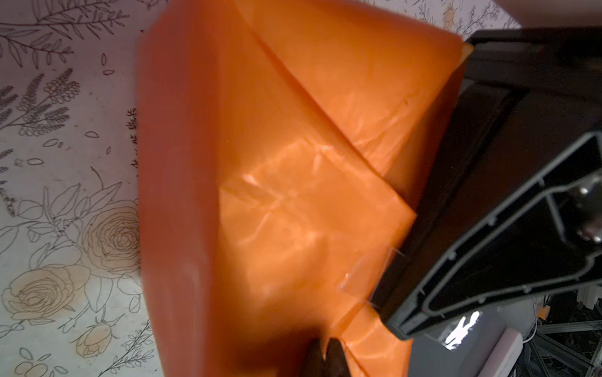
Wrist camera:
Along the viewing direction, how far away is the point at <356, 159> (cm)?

Around 7.4 cm

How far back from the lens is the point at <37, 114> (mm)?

Around 146 mm

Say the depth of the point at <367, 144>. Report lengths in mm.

Around 75 mm

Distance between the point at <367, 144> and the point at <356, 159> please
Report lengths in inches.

Around 0.2 in

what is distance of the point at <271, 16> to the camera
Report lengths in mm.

Around 59 mm

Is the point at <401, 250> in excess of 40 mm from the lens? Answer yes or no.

Yes

